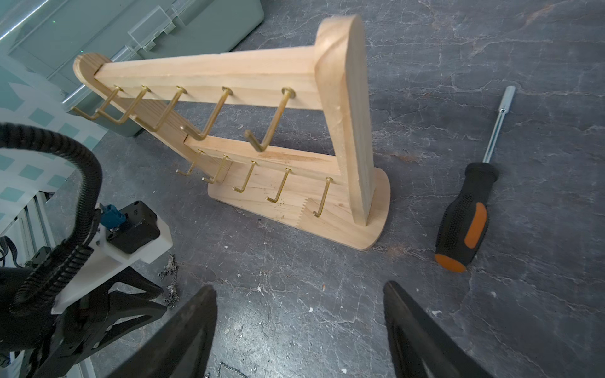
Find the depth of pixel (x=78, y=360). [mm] Approx. 194 mm.
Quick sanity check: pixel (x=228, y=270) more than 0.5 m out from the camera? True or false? False.
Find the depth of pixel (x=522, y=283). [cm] Approx. 17.5 cm.
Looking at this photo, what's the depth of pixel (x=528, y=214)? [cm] Approx. 19.1 cm.
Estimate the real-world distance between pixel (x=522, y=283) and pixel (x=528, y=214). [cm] Approx. 5.8 cm.
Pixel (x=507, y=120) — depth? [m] Approx. 0.228 m.
